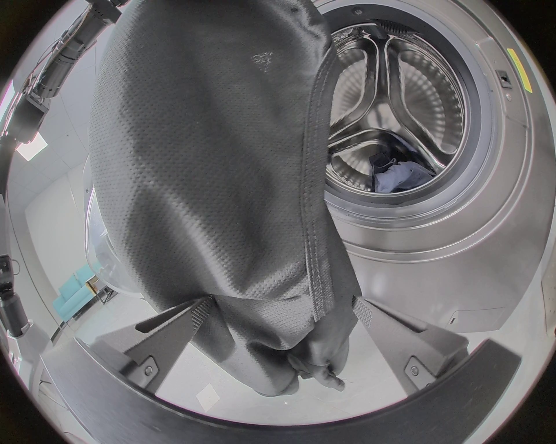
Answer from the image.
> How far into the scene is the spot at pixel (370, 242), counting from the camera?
0.221 m
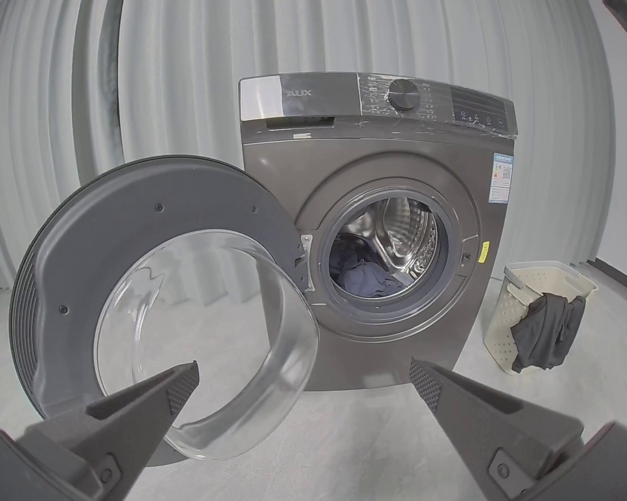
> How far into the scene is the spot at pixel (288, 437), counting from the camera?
0.509 m
